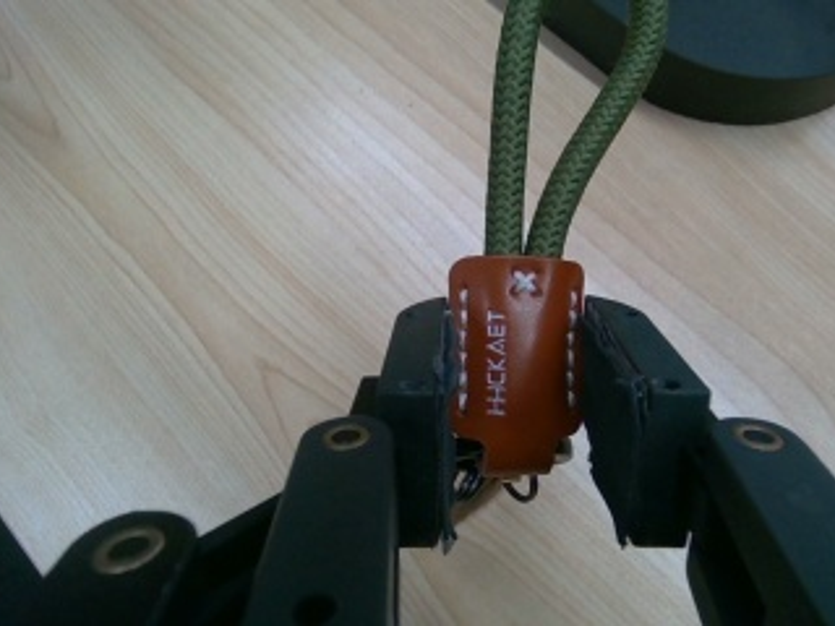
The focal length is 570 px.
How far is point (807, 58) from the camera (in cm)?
23.6
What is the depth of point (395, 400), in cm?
7.4
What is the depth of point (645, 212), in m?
0.22
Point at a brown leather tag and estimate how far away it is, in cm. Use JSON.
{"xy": [517, 293], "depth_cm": 9.6}
